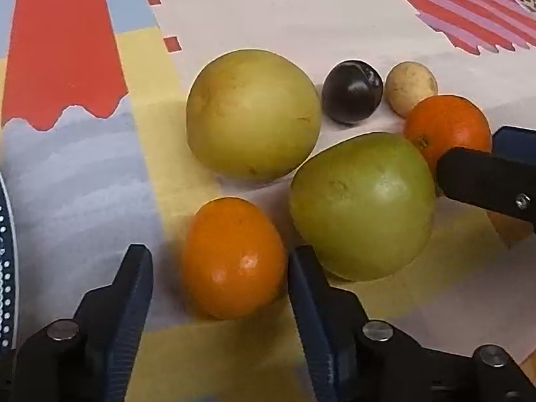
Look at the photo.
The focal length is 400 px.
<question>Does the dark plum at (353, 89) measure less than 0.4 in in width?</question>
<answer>no</answer>
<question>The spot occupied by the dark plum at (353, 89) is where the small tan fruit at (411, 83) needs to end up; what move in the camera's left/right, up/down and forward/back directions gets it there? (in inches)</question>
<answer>left by 1.3 in, then down by 0.2 in, then back by 0.3 in</answer>
